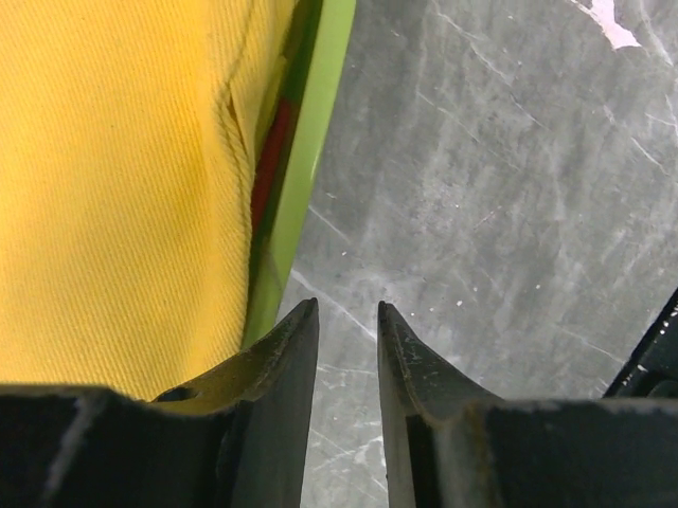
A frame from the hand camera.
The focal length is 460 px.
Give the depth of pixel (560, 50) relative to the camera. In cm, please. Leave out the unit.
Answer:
20
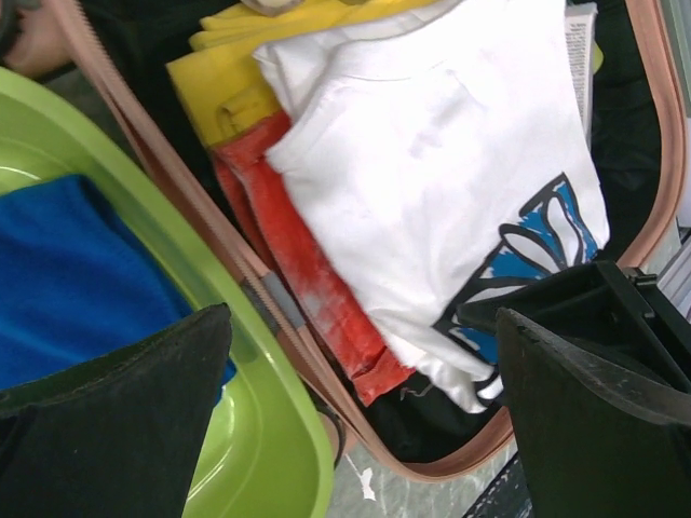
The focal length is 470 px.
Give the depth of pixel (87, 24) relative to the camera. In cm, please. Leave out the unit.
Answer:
18
